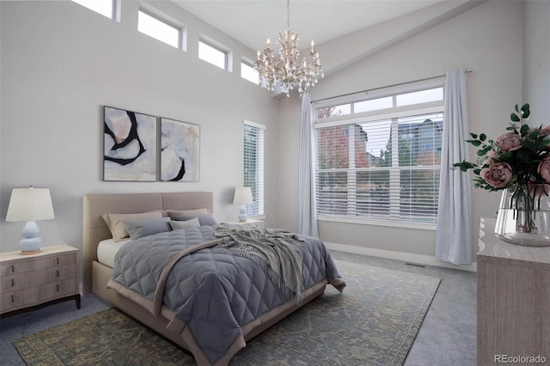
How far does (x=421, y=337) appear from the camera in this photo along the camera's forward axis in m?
2.28

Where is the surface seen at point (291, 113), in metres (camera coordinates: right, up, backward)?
(0.36, 1.48, -5.89)

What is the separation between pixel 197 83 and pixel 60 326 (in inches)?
139

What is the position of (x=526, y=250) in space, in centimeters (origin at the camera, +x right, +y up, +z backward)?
(102, -27, -112)

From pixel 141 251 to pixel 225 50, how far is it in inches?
154

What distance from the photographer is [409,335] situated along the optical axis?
89.7 inches

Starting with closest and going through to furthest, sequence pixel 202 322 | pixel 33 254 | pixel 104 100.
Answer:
pixel 202 322 → pixel 33 254 → pixel 104 100

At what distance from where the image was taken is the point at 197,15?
429 centimetres

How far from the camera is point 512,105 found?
3.74m

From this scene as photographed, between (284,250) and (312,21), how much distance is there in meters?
3.78

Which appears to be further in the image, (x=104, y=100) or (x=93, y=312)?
(x=104, y=100)

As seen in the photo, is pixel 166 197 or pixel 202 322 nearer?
pixel 202 322

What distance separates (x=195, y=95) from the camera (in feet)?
14.4

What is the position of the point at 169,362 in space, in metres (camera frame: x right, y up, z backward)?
(-0.73, -1.25, -1.92)

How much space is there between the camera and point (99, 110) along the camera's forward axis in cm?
329

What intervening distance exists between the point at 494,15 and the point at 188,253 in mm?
5020

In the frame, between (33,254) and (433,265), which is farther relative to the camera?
(433,265)

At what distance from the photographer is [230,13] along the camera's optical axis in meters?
4.23

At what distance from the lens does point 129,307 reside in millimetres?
2477

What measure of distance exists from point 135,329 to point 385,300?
2462mm

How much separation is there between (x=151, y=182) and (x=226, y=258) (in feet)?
7.18

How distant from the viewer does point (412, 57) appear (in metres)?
4.47

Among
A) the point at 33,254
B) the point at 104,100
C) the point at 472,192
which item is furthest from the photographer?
the point at 472,192
